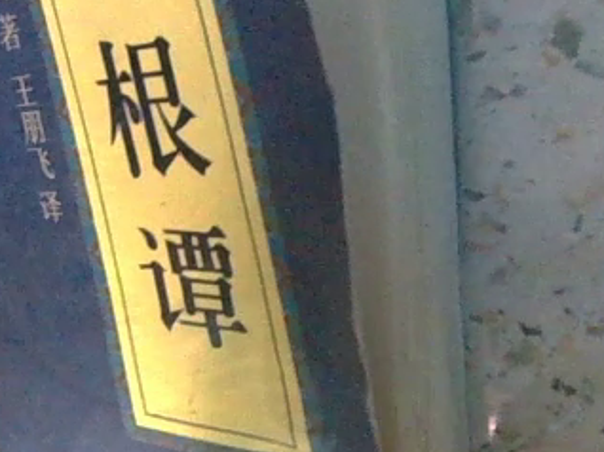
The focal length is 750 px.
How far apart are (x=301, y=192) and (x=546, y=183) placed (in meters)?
0.03

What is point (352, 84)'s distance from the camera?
76 millimetres

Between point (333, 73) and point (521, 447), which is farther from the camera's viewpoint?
point (521, 447)

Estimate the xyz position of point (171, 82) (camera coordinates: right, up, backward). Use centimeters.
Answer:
(-1.5, 1.6, -8.5)

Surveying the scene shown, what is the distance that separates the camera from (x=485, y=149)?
91 mm

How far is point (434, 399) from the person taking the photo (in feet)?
0.28

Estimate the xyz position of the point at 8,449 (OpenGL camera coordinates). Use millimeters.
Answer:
(-49, -37, -120)

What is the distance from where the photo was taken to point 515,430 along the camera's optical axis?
97 millimetres

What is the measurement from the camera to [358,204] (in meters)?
0.08

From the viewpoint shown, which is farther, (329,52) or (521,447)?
(521,447)

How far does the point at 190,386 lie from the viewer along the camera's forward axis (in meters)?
0.10

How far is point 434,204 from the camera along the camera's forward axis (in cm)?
8.4

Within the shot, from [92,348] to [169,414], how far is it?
0.01 meters

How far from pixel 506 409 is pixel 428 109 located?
0.04m

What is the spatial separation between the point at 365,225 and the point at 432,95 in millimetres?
17

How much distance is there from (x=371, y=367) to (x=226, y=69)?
3.6 cm

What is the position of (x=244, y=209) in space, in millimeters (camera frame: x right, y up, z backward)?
(-7, 2, -85)

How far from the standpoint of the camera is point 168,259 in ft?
0.30

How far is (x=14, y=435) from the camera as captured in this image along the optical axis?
0.12 metres
